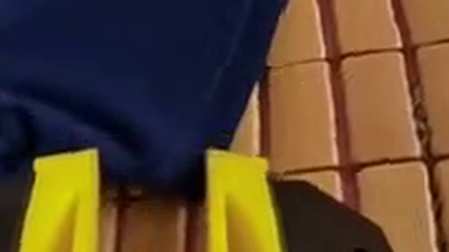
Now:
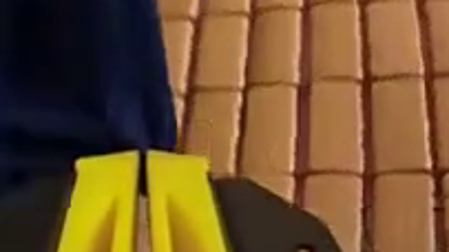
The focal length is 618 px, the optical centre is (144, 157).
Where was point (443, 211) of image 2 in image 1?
out of view
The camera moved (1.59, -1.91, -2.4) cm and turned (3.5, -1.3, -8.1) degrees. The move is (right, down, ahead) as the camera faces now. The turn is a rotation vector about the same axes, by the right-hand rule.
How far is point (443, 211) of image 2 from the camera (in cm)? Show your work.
Same point in image 1: out of view, so can't triangulate
Estimated depth ≈ 21.7 cm
